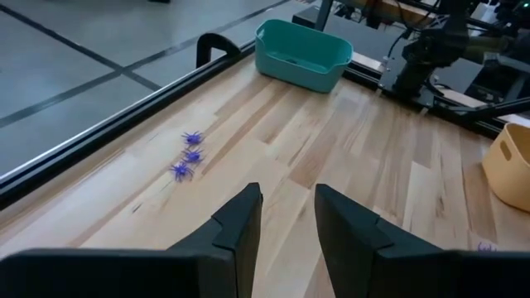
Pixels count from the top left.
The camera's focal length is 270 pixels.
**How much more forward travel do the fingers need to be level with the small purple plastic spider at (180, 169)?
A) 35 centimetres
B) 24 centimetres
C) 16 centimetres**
B) 24 centimetres

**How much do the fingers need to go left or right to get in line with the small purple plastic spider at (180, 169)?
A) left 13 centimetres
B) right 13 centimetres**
A) left 13 centimetres

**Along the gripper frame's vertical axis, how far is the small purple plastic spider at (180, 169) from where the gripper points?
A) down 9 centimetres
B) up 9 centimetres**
A) down 9 centimetres

